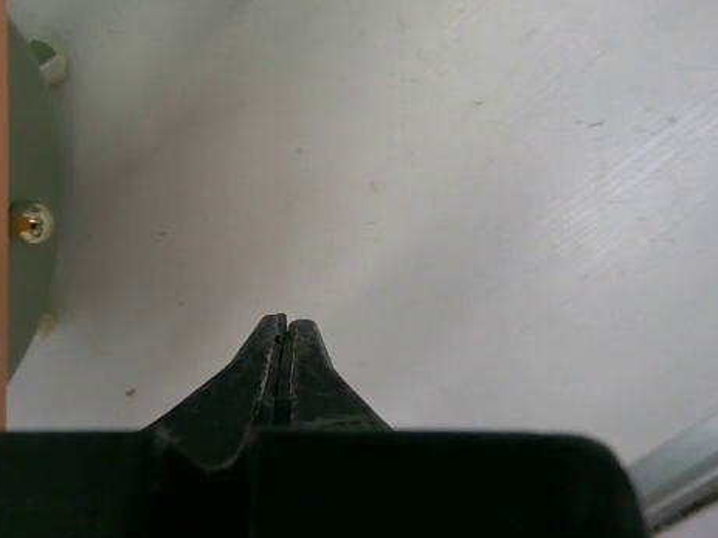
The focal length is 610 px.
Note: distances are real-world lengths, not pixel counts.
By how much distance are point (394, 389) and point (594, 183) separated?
15.1 centimetres

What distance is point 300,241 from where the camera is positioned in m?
0.34

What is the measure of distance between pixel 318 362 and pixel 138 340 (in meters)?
0.28

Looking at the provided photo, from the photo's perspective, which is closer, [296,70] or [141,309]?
[296,70]

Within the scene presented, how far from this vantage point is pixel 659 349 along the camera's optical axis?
1.053 feet

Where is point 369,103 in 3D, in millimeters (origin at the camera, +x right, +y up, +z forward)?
(5, 85, 313)

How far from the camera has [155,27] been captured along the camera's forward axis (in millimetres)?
318

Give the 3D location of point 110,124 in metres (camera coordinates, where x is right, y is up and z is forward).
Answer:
(-0.141, 0.082, 0.335)

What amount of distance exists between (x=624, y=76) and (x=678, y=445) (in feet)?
0.63

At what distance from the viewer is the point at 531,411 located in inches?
13.33

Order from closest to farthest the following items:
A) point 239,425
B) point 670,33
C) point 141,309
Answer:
point 239,425
point 670,33
point 141,309

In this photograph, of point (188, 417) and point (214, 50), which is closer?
point (188, 417)

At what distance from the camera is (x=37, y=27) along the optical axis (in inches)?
12.88

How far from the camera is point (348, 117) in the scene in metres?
0.32

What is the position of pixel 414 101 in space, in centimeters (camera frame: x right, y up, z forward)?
(2.8, 8.5, 31.0)

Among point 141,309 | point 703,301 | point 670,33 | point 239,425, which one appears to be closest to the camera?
point 239,425

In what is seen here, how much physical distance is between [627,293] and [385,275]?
122 millimetres

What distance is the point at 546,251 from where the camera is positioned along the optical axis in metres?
0.32

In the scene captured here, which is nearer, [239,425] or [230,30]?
[239,425]

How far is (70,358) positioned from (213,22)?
0.22m

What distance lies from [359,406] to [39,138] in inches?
11.10

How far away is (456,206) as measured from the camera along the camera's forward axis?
12.55 inches

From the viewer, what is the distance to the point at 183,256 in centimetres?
34.7
